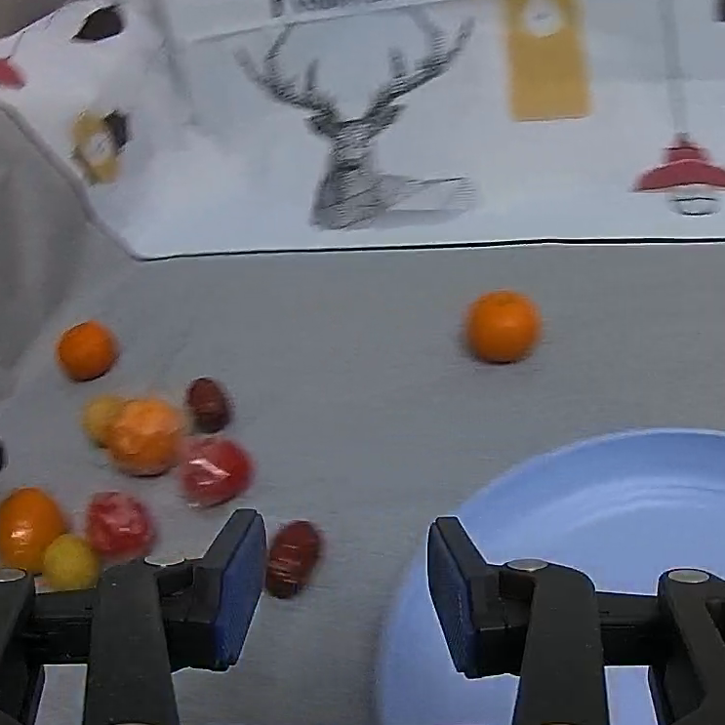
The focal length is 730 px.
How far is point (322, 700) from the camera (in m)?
0.246
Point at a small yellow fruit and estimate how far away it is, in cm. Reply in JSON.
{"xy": [69, 558], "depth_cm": 29.3}
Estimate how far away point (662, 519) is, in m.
0.268
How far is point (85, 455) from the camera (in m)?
0.380
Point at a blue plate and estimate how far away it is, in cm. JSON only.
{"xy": [627, 505], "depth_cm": 27.6}
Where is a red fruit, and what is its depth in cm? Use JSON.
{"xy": [118, 523], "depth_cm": 30.0}
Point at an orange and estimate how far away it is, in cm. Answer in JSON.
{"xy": [503, 320], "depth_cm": 37.0}
